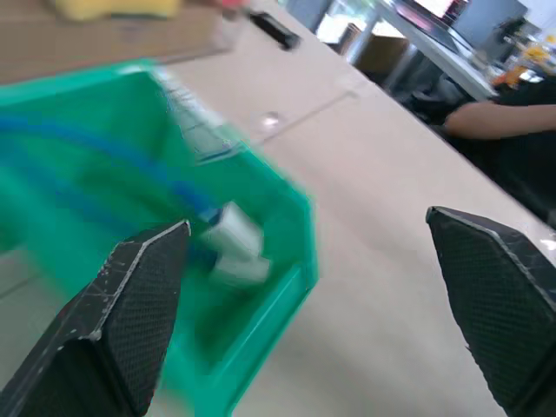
Query: What depth does the camera see the spot at (278, 287) at?
Result: 203 millimeters.
Query: Quick sanity check: the spot at (233, 231) more than 400 millimeters out from the camera?
Result: No.
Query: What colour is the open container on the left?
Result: The open container is green.
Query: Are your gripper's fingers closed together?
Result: No, my gripper's fingers are spread apart.
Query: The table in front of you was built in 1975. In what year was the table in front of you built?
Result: In 1975.
Query: Measure point (283, 318) to the spot at (278, 287), straight line.
Result: 18 millimeters.
Query: distance from camera to point (164, 211)?
Result: 228 millimeters.
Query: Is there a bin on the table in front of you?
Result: Yes, there is a bin on the table.
